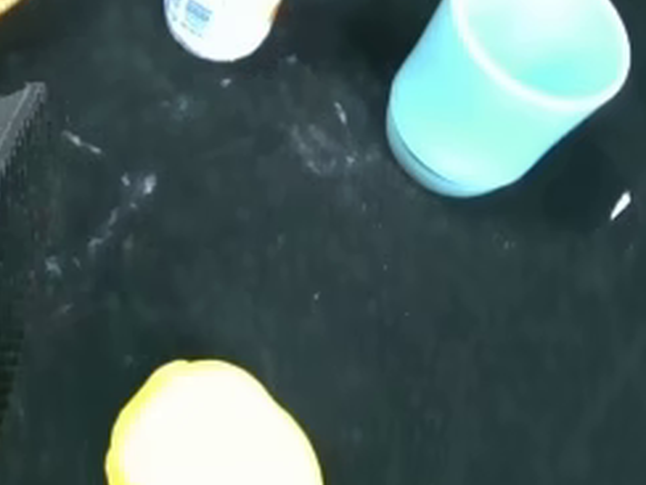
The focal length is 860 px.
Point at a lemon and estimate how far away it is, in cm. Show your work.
Location: (221, 478)
Edges: (107, 479), (321, 479)
Span in pixels = 321 − 107 = 214 px
True span ≈ 6.6 cm
Depth = focal length × true span / span in pixels = 860 × 6.6 / 214 = 26.5 cm
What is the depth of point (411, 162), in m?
0.394
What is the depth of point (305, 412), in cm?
32.6
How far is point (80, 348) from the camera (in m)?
0.314
